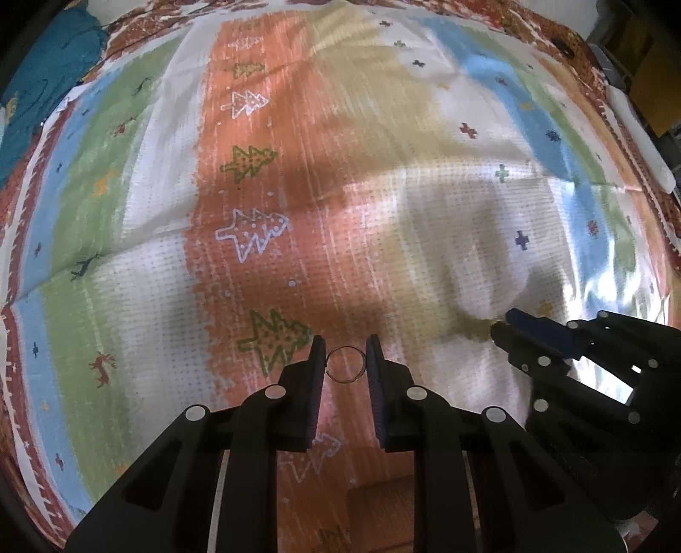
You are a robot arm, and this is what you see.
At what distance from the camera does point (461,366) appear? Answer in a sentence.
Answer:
That's 15 cm.
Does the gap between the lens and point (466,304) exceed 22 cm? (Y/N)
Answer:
N.
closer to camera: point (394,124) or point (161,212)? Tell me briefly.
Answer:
Point (161,212).
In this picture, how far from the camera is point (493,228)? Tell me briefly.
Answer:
Maybe 17 cm.
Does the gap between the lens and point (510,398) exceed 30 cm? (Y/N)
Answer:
N.
